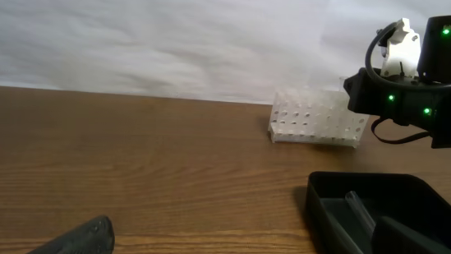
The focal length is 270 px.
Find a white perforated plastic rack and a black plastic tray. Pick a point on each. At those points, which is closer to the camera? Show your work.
White perforated plastic rack: at (313, 118), depth ≈ 48.9 cm
Black plastic tray: at (398, 196), depth ≈ 39.7 cm
Comparison: 39.7 < 48.9
Closer: black plastic tray
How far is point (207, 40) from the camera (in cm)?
57.2
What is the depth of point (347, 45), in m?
0.616
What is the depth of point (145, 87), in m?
0.606
